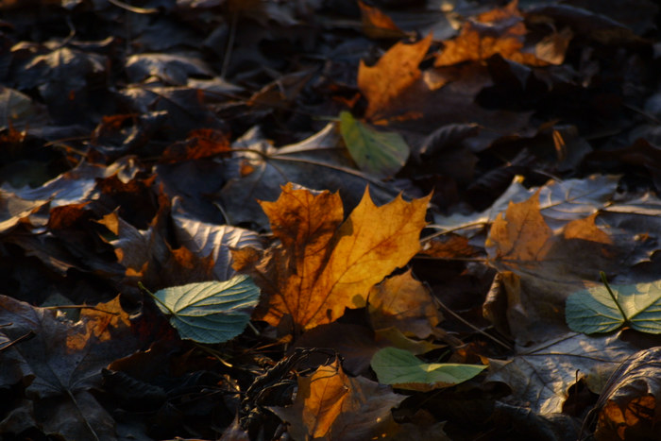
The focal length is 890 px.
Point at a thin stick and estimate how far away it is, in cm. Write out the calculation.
Position in the image: (471, 325)
Endpoints: (432, 297), (511, 349)
Size in the image = √((511 − 432)² + (349 − 297)²) = 95 px
True size ≈ 5.8 cm
Depth = focal length × true size ÷ size in the image = 890 × 5.8 ÷ 95 = 54.3 cm
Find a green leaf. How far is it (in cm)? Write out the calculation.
Position in the image: (418, 371)
Endpoints: (371, 364), (485, 367)
Size in the image = √((485 − 371)² + (367 − 364)²) = 114 px
True size ≈ 6.1 cm
Depth = focal length × true size ÷ size in the image = 890 × 6.1 ÷ 114 = 47.6 cm
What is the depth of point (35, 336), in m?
0.49
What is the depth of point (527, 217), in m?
0.57
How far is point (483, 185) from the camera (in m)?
0.69
